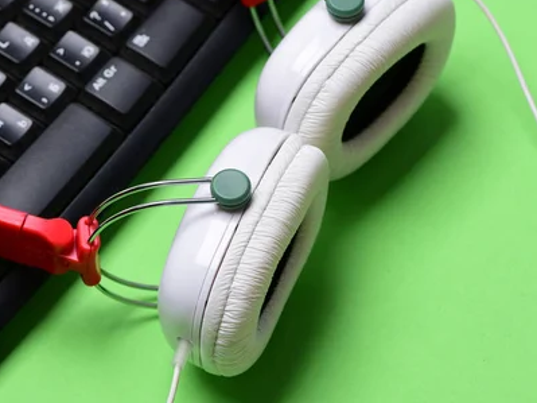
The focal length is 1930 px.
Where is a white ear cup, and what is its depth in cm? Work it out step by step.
Location: (242, 252)
Opposite edges: (194, 363), (296, 136)
Size in pixels = √((296 − 194)² + (363 − 136)²) = 249 px
Real size ≈ 8.2 cm
Depth = focal length × real size ÷ size in pixels = 1930 × 8.2 ÷ 249 = 63.6 cm
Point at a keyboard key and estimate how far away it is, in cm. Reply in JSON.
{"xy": [55, 163], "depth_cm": 70.0}
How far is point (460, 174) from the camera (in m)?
0.719
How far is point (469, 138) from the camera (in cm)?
72.6
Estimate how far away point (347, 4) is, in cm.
67.0
